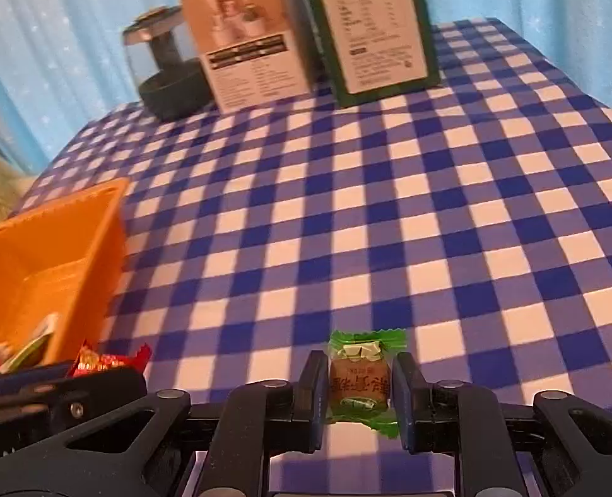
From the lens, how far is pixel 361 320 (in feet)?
1.020

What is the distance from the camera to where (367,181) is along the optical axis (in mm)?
421

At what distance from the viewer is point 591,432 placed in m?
0.072

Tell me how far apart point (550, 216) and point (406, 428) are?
0.289 meters

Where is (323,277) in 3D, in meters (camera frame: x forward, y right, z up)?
(0.351, 0.013, -0.021)

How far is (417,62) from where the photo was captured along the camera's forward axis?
501 mm

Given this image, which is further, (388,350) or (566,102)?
(566,102)

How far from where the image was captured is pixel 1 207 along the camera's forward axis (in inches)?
46.47

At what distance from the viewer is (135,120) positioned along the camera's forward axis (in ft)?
2.501

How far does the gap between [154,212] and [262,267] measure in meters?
0.181

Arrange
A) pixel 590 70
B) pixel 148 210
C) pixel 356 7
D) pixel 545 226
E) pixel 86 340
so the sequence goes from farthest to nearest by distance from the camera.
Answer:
pixel 590 70, pixel 148 210, pixel 356 7, pixel 86 340, pixel 545 226

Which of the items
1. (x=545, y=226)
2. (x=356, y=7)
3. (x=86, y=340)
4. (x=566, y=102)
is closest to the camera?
(x=545, y=226)

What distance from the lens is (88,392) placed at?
0.478ft

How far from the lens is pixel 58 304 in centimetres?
43.1

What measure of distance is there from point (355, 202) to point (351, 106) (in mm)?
186

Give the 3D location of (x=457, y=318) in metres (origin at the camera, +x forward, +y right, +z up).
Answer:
(0.287, 0.095, -0.045)

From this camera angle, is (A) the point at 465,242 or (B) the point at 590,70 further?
(B) the point at 590,70

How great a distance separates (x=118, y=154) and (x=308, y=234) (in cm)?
41.2

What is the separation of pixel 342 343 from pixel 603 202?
28.2cm

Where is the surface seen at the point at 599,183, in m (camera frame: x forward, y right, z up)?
(0.330, 0.238, 0.055)

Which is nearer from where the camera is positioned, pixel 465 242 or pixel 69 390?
pixel 69 390

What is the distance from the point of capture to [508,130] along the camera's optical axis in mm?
411

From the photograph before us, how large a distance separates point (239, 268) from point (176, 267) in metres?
0.068
